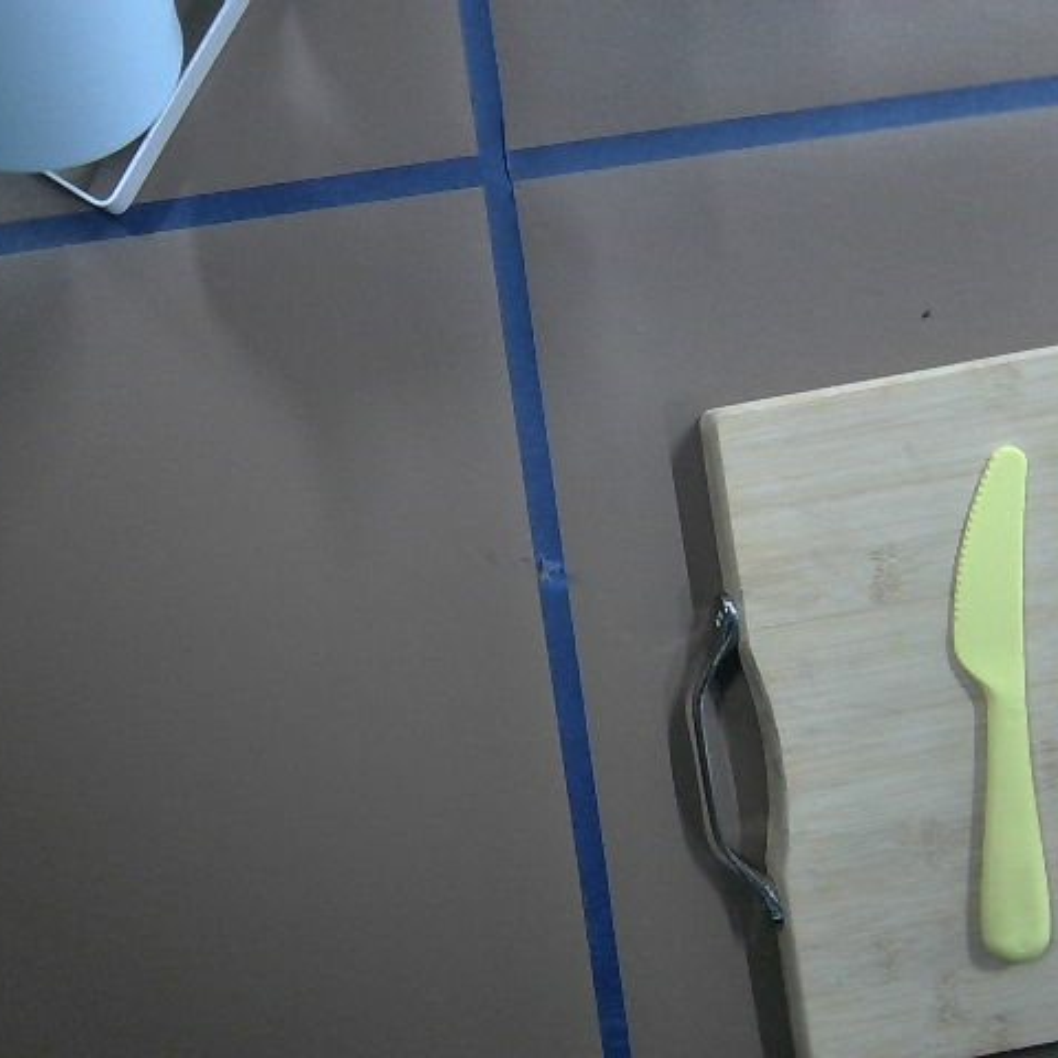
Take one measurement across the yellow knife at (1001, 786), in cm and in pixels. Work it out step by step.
Physical size ≈ 16.8 cm
Opposite edges: (985, 467), (1011, 960)
Size in the image = sqrt((1011 - 985)^2 + (960 - 467)^2) = 494 px
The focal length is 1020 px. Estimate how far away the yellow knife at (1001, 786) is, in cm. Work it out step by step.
Distance = focal length * physical size / size in the image = 1020 * 16.8 / 494 = 34.7 cm
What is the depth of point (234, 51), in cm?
33.1
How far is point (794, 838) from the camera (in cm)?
34.5
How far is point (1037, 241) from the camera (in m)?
0.345
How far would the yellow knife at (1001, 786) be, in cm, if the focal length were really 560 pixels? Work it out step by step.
Distance = focal length * physical size / size in the image = 560 * 16.8 / 494 = 19.0 cm
